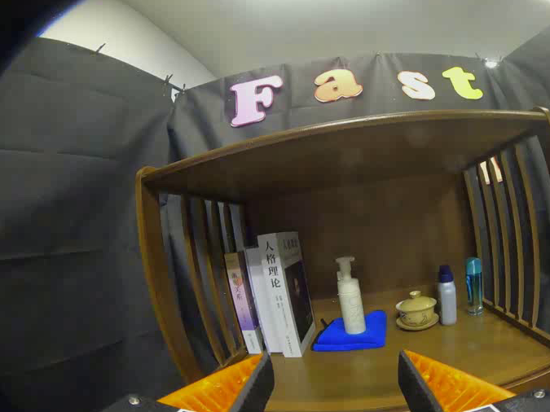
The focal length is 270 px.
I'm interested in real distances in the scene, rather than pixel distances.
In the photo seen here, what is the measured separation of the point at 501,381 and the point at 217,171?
489 mm

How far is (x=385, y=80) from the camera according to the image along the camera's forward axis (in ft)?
2.79

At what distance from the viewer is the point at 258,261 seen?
0.46 m

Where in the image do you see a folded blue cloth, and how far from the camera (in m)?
(356, 334), 0.422 m

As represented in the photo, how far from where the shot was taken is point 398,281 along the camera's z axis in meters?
0.52

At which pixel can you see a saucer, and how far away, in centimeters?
(429, 323), 38.9 centimeters

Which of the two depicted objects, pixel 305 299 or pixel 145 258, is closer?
pixel 145 258

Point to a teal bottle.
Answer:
(473, 285)

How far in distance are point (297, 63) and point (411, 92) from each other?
1.592 feet

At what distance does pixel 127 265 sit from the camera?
0.82 meters

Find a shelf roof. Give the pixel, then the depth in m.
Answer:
(349, 151), 0.342 m

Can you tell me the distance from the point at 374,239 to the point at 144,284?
0.79 m

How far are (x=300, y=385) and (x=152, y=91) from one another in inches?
54.51

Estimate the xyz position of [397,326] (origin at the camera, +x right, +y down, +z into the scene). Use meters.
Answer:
(0.235, 0.272, 0.435)

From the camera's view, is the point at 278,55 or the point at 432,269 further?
the point at 278,55

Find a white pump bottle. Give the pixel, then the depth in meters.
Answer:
(350, 302), 0.447 meters

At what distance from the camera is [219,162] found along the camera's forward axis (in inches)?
12.58

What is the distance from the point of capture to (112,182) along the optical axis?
0.86 meters

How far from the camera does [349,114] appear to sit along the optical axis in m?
0.87

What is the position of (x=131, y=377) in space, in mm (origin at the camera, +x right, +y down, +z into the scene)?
(-549, 624, 634)

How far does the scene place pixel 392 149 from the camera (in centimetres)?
34.3

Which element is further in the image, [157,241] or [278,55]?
[278,55]
